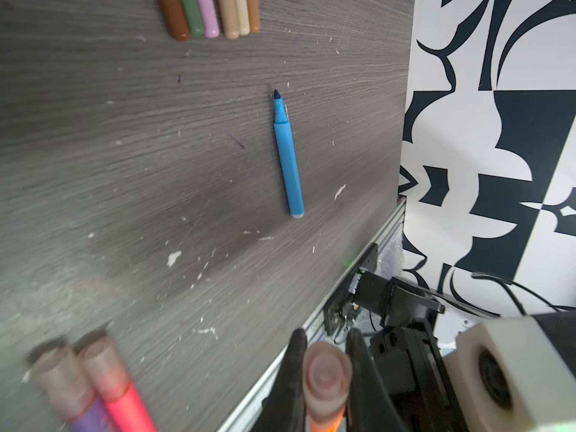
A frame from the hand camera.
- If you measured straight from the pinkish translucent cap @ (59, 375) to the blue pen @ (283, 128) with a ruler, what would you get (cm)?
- 20.5cm or so.
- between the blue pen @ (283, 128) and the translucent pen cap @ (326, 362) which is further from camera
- It's the blue pen.
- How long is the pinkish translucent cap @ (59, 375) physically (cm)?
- Best guess, 3.9cm.
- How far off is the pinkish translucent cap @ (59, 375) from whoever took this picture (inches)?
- About 5.0in.
